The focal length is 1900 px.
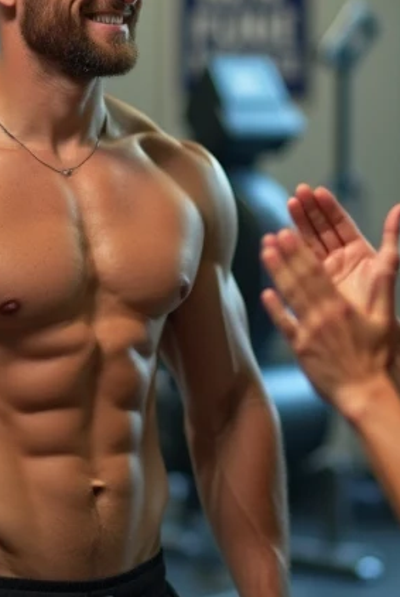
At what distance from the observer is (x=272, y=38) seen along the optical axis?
14.9 feet

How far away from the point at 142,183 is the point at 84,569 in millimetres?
430

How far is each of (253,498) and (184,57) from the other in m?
1.88

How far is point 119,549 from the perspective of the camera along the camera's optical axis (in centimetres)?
209

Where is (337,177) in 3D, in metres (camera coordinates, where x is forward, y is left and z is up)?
(4.97, -0.36, 0.32)

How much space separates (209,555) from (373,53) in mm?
1376

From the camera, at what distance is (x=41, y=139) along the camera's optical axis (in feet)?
6.78

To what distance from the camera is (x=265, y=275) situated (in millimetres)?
3859

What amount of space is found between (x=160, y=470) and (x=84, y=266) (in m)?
0.27

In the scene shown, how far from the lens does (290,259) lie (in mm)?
1581

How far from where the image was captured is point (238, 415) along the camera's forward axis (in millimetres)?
2259

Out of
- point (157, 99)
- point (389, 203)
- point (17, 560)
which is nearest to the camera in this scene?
point (17, 560)

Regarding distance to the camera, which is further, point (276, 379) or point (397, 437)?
point (276, 379)

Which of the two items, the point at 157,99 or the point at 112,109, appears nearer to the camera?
the point at 112,109

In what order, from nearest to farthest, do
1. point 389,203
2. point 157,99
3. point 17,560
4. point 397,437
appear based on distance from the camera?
point 397,437
point 17,560
point 157,99
point 389,203

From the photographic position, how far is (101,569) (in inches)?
81.6

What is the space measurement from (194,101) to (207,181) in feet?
6.74

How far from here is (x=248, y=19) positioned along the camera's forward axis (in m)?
4.30

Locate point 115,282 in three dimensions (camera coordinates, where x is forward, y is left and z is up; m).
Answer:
(2.08, 0.09, 0.02)

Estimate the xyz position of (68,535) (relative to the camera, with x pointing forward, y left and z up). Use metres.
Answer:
(2.05, 0.14, -0.25)

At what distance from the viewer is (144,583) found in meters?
2.12

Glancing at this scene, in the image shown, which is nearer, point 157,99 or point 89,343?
point 89,343

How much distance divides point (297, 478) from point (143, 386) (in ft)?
9.67
